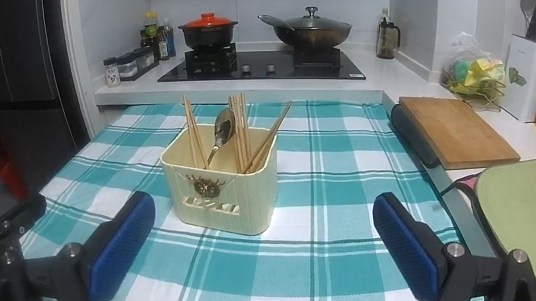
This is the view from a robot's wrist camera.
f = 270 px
Between the red-lidded pot and the spoon located at <224, 124>, the one closer to the camera is the spoon.
From the image, the width of the red-lidded pot is estimated at 0.201m.
Of the two, the checked cloth and the wok located at <311, 30>, the farther is the wok.
